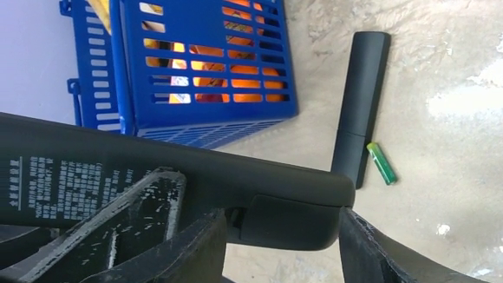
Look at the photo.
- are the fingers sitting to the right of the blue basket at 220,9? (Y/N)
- Y
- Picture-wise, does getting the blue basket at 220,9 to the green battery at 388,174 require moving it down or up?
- down
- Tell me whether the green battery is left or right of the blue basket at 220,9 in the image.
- right
